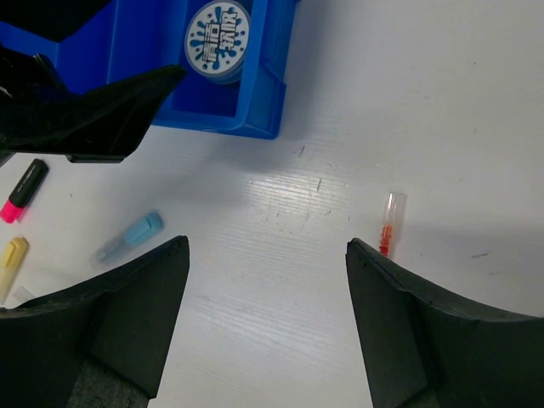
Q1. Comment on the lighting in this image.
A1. The lighting is dim and uneven, with soft shadows and a patch of glare on the surface.

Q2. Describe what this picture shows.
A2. Dark gripper fingers are above a pale work surface with a blue bin holding a round container, a few marker-like items on the left, and a small clear tube with red-orange contents on the right.

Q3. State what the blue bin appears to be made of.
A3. It appears to be made of plastic.

Q4. Any idea how far the pale yellow highlighter at (10, 259) is from point (303, 386)? Tell me briefly.
A4. 0.443 m

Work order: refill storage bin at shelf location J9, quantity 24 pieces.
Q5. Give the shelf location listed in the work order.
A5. Shelf location J9

